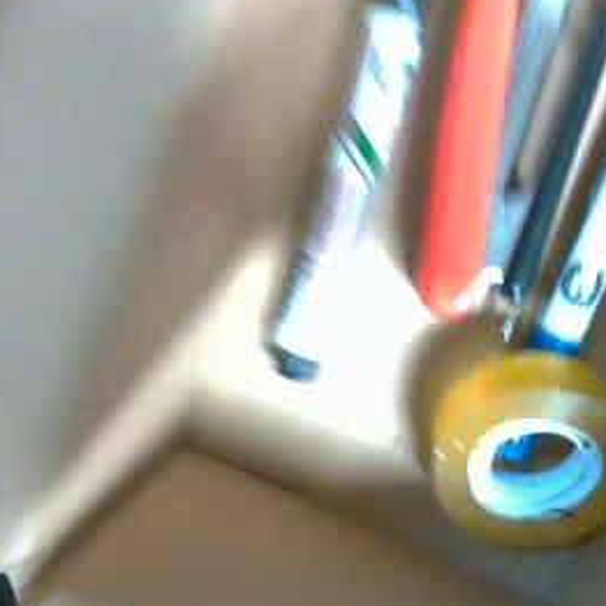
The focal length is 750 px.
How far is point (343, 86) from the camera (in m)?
0.220
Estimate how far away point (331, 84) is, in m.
0.220
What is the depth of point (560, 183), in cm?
21.6
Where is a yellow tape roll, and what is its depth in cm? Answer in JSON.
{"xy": [533, 394], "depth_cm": 20.0}
